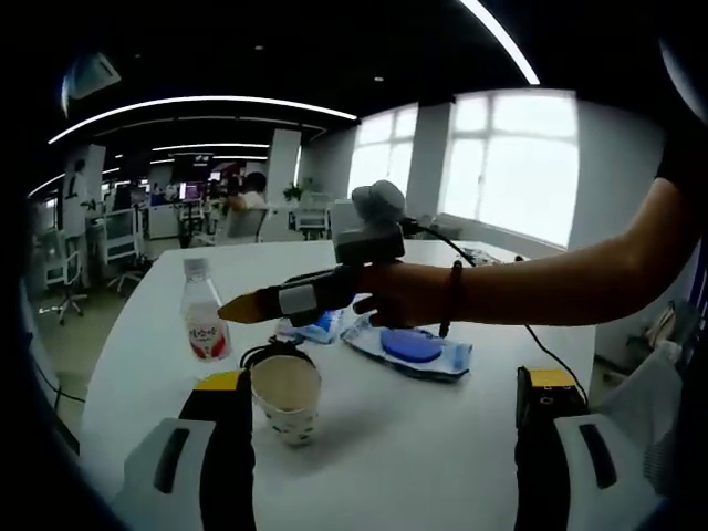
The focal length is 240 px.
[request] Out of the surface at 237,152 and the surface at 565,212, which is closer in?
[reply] The surface at 565,212
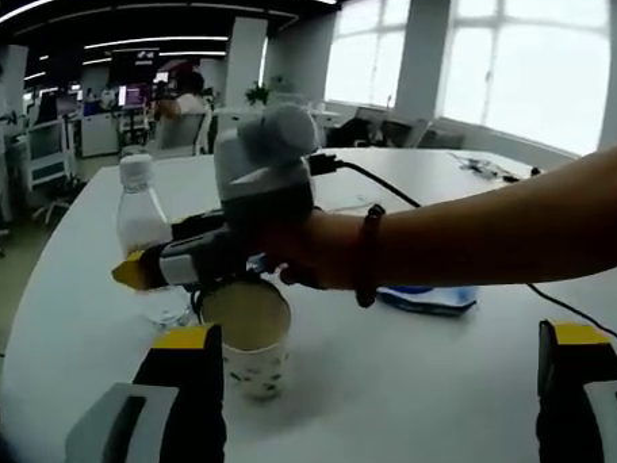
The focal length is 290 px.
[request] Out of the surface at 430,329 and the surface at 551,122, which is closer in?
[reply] The surface at 430,329
